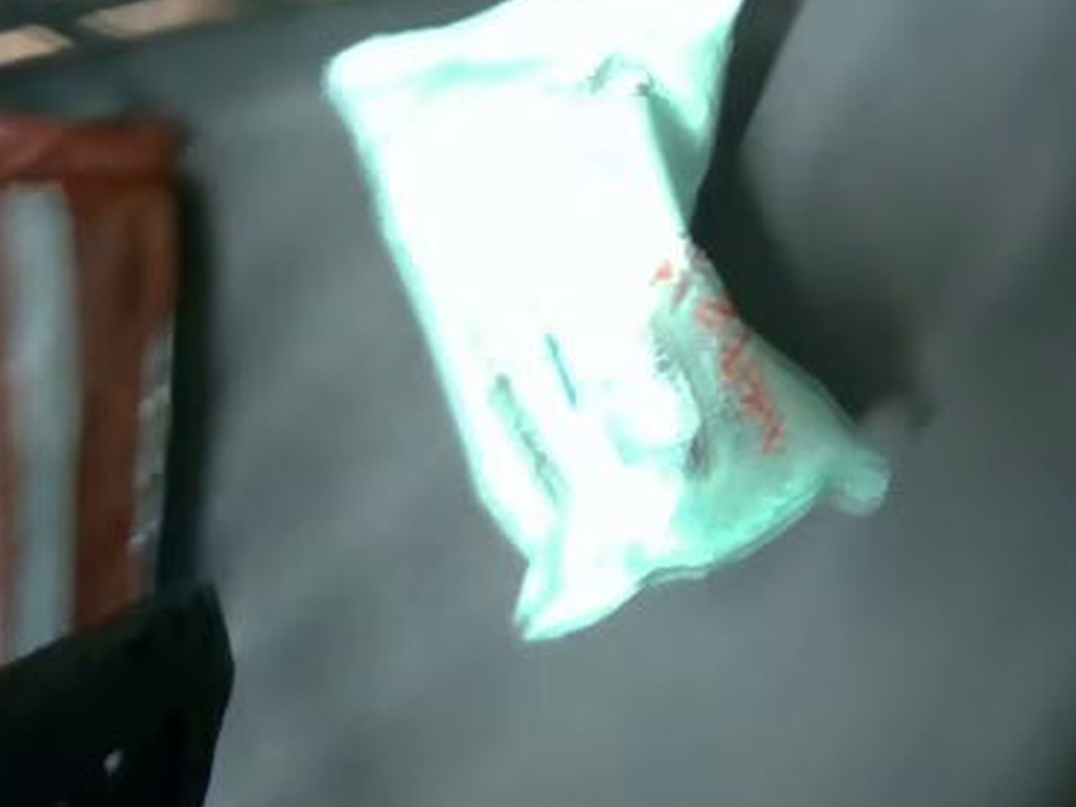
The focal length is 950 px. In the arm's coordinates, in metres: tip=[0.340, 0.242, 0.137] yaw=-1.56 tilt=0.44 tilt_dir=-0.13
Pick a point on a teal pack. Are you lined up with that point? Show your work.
Teal pack: pixel (659, 442)
Where the gripper would land: (643, 474)
Offset right in the picture ≈ 0.003 m
Offset up in the picture ≈ 0.007 m
Picture right, in the arm's axes = (cos(yaw), sin(yaw)) = (cos(-1.56), sin(-1.56)) = (0.011, -1.000)
Picture up, in the arm's axes = (-sin(yaw), cos(yaw)) = (1.000, 0.011)
Move = offset right * picture right + offset up * picture up = 0.003 * (0.011, -1.000) + 0.007 * (1.000, 0.011) = (0.007, -0.003) m
Goal = tip + move = (0.340, 0.242) + (0.007, -0.003) = (0.347, 0.239) m
Length of the move = sqrt(0.007^2 + (-0.003)^2) = 0.008 m
Lined up (within 0.02 m)? 0.008 < 0.02, so yes
